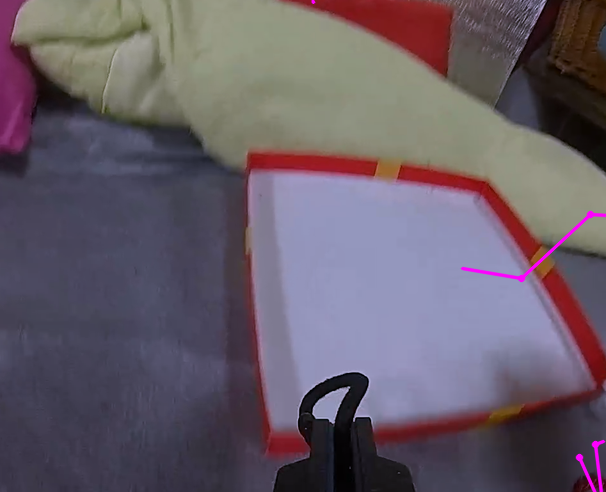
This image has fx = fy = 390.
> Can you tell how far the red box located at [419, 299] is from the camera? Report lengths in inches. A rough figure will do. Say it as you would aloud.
eleven inches
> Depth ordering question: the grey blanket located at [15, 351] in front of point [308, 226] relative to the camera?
yes
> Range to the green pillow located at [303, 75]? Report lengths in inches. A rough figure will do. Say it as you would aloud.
fourteen inches
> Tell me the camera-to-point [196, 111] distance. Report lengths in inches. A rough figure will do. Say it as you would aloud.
thirteen inches
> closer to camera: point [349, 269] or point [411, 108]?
point [349, 269]
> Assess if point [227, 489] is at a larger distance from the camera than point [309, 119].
no
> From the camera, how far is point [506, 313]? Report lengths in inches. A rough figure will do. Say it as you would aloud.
twelve inches
